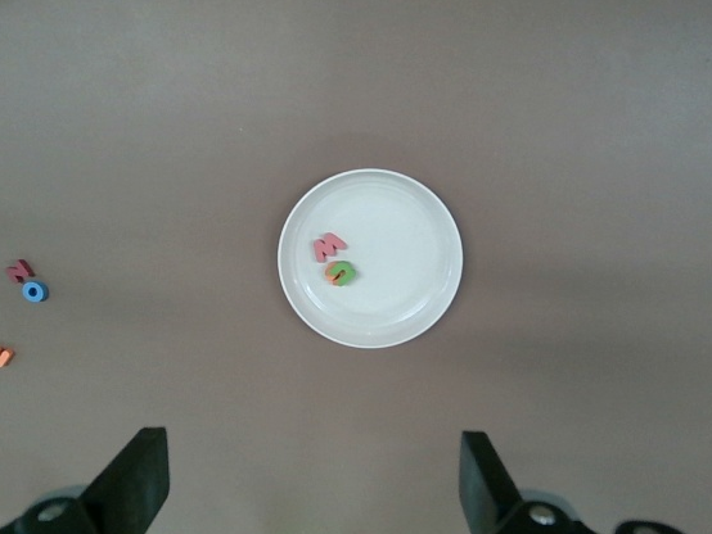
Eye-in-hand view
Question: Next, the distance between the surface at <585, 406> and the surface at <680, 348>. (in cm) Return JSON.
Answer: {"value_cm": 12.5}

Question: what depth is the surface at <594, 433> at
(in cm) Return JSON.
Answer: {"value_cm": 59.9}

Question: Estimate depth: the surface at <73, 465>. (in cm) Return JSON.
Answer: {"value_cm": 64.6}

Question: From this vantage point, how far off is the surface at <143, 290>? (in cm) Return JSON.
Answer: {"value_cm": 58.0}

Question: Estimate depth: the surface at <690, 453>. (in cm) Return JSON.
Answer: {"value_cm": 60.0}

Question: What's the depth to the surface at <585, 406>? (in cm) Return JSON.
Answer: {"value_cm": 59.1}

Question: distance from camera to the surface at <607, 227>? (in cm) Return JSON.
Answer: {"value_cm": 53.8}

